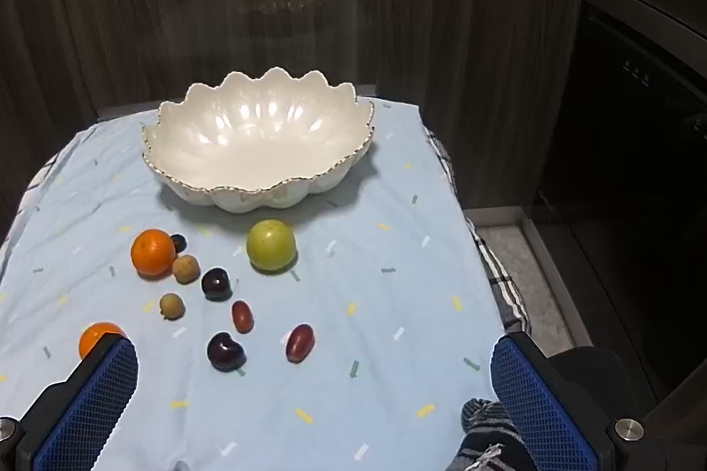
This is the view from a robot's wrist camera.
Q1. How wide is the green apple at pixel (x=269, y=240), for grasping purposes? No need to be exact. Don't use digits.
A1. Two inches.

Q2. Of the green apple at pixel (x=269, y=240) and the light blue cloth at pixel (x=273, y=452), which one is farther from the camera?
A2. The green apple.

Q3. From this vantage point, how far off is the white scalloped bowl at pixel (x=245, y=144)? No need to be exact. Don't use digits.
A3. Twenty-three inches.

